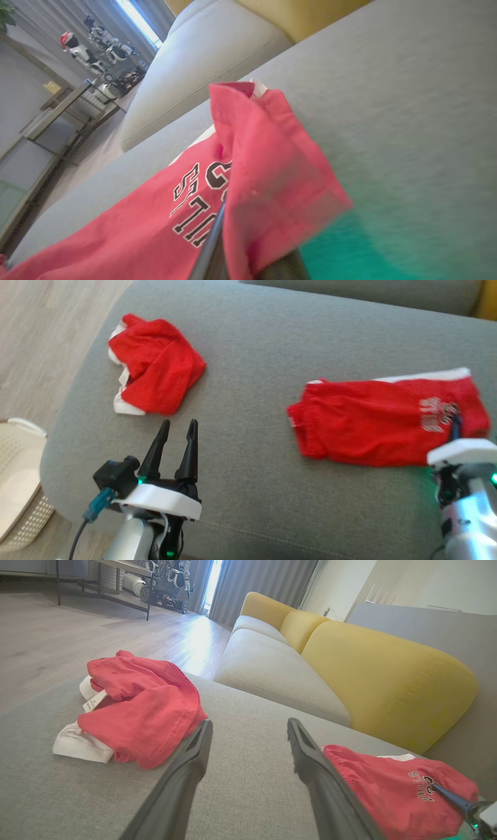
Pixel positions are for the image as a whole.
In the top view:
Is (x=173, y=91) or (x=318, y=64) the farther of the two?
(x=173, y=91)

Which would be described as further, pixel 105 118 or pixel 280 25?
pixel 105 118

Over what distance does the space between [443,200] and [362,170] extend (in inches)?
1.45

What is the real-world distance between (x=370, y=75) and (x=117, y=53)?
3.563 metres

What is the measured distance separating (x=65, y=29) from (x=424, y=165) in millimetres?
4342

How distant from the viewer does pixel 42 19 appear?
2.590m

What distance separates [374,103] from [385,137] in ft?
0.102

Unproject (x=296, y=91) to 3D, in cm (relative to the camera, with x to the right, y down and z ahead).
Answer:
(4.5, -6.2, 18.4)

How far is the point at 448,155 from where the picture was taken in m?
0.093

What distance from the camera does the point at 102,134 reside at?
203.8 cm

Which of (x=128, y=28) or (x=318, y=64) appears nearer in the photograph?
(x=318, y=64)

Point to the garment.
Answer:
(253, 167)

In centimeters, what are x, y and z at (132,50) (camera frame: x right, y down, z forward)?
(-172.4, -154.7, 276.5)

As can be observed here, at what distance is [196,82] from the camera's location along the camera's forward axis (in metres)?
0.477

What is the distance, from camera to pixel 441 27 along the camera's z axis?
5.72 inches

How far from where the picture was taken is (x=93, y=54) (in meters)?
2.857

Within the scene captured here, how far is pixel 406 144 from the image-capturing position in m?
0.106

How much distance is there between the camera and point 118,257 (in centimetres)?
11.5
